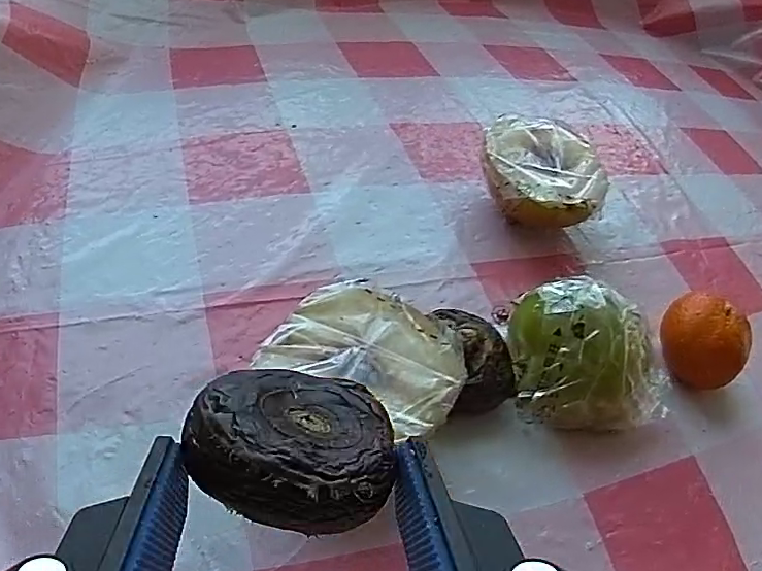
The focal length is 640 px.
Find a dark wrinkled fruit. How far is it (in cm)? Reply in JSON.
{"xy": [292, 450], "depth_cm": 10.9}
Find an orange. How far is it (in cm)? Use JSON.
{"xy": [704, 329], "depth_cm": 21.1}
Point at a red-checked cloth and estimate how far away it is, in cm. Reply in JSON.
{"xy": [0, 129], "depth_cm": 29.1}
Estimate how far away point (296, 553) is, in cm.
17.9
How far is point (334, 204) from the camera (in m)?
0.288
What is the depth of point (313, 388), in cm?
12.6
